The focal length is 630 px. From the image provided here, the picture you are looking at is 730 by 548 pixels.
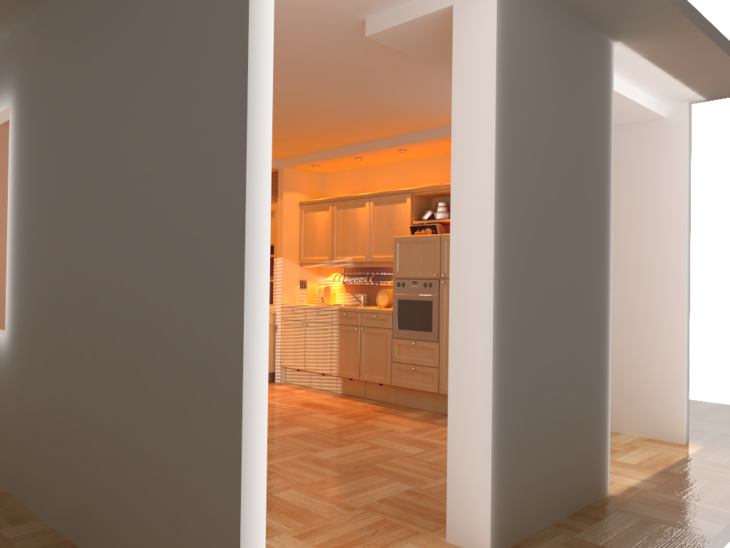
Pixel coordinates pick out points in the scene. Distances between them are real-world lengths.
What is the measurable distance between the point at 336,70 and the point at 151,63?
6.73 feet

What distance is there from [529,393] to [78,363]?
85.1 inches

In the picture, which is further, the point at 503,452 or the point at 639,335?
the point at 639,335

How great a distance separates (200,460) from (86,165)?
5.09ft

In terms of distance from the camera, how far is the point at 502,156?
2938 millimetres

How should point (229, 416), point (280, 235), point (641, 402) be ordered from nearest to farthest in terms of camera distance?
point (229, 416) → point (641, 402) → point (280, 235)

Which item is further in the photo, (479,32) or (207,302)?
(479,32)

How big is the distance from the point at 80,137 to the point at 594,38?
2.82 meters

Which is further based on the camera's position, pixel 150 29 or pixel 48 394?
pixel 48 394

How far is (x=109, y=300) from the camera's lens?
108 inches

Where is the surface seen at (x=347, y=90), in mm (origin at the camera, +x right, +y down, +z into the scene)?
(-134, -1400, 4839)

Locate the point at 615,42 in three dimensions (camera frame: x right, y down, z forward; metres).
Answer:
(1.50, -1.39, 3.79)

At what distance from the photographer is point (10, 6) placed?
3400mm

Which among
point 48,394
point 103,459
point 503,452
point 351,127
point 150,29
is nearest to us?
point 150,29

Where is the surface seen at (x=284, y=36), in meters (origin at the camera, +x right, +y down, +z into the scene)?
(-0.48, -1.42, 3.77)

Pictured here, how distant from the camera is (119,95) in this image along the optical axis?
2.70 metres

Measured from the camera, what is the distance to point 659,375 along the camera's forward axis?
16.8ft

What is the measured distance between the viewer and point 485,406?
291cm

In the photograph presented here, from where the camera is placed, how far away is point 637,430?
17.1 ft

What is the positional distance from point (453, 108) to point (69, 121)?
1.87m

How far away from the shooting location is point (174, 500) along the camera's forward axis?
2.32 m

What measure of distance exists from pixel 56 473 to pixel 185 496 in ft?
4.13

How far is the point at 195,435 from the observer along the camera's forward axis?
7.28ft
